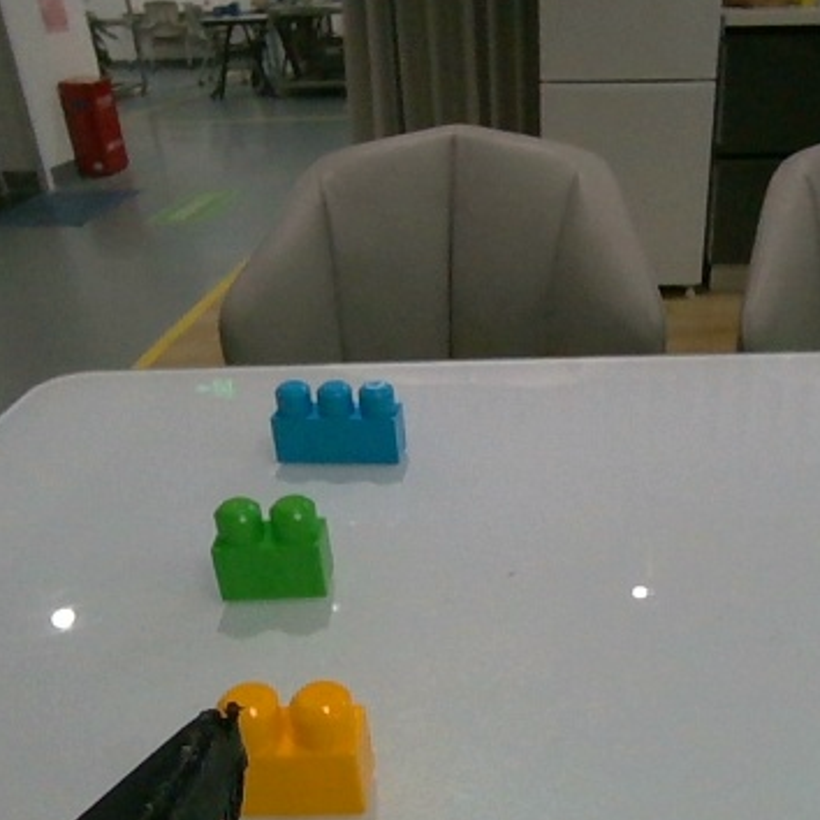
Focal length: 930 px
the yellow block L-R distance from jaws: Left by 9.9 cm
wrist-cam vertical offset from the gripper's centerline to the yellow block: Down by 21.9 cm
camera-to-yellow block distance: 39.3 cm
